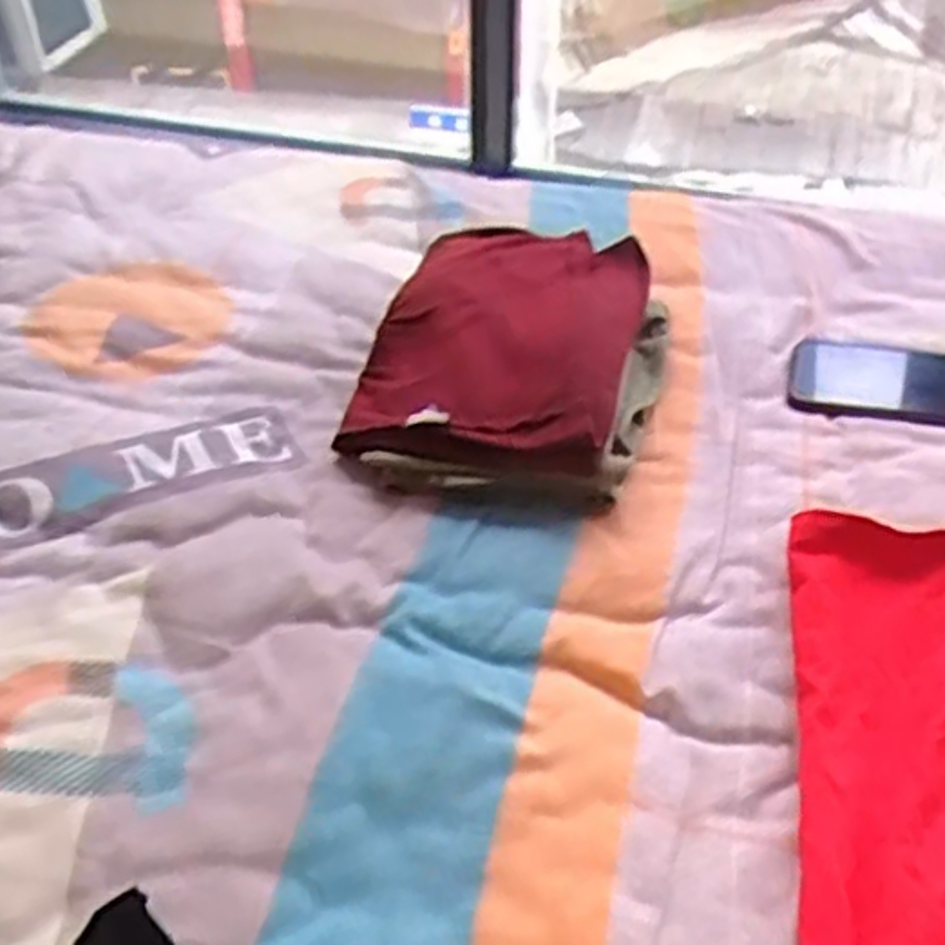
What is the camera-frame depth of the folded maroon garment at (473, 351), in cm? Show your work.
Edges: (333, 448), (635, 240)
Physical size across the line of sight: about 26.7 cm
Size in the image = sqrt((635 - 333)^2 + (448 - 240)^2) = 367 px
Focal length: about 1060 px
Depth = focal length * physical size / size in the image = 1060 * 26.7 / 367 = 77.1 cm
